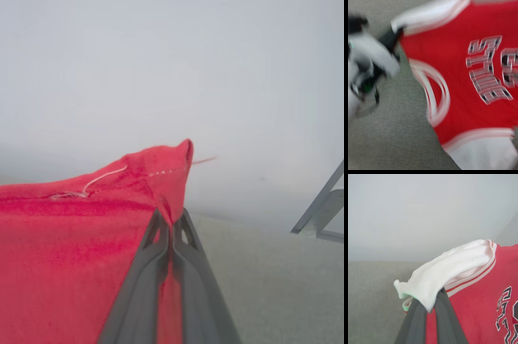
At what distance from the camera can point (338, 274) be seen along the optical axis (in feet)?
0.88

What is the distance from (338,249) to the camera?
287 mm

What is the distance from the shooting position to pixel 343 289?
258mm

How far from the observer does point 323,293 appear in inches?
10.07

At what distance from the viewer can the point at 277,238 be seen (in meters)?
0.29

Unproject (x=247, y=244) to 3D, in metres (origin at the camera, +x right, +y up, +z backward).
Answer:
(0.092, -0.089, -0.291)

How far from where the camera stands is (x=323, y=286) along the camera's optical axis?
0.26 metres

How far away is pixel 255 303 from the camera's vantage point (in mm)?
248

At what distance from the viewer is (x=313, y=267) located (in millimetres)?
273

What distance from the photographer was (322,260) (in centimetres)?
27.9
